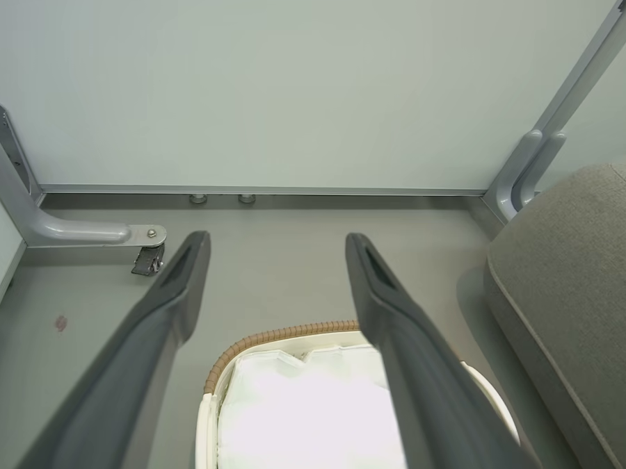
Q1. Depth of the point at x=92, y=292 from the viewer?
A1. ~520 millimetres

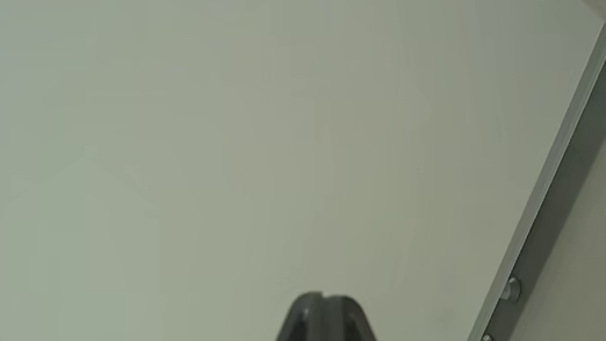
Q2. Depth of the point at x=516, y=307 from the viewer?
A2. ~818 millimetres

